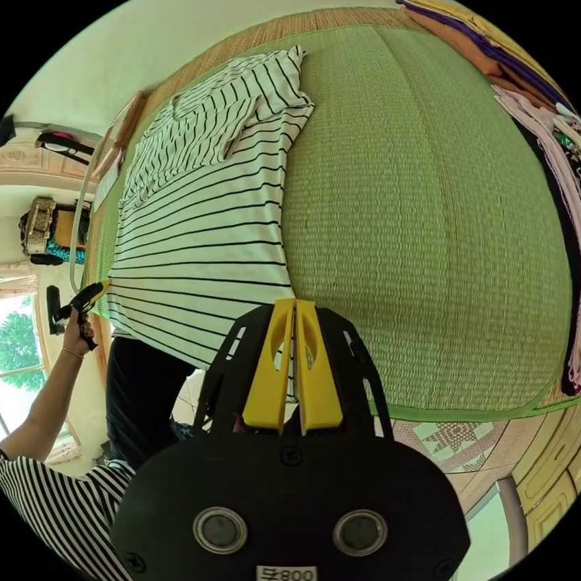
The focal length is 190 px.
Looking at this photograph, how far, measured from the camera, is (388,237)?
15.7cm

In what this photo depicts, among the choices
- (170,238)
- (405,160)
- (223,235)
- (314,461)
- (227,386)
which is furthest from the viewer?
(170,238)

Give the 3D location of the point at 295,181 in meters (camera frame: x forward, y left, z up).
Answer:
(0.196, -0.005, 0.121)

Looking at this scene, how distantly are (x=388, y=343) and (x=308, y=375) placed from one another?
0.377ft

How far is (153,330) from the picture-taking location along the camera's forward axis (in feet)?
0.951

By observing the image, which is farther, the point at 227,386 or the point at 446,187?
the point at 446,187

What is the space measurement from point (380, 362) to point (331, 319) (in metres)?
0.095

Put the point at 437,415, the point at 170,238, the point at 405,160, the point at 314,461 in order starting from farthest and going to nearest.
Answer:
the point at 170,238 > the point at 405,160 > the point at 437,415 > the point at 314,461

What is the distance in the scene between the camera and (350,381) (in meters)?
0.068

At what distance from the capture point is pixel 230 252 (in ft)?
0.729

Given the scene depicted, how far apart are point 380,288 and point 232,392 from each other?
0.145 m

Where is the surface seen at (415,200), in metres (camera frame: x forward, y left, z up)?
(0.146, -0.114, 0.085)

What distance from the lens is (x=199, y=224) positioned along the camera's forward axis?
0.249 meters

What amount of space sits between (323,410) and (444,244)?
16.6 cm

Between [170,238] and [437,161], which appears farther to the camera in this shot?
[170,238]

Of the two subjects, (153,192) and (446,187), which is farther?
(153,192)

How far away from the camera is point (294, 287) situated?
191 mm

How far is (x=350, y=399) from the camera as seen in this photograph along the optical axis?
61mm

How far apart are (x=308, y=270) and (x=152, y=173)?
41.9cm

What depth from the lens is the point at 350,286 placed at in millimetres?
170

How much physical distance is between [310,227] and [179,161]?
0.987 feet

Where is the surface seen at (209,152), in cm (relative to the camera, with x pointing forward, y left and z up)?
(24.5, 12.6, 21.7)

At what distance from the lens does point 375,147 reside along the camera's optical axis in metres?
0.160
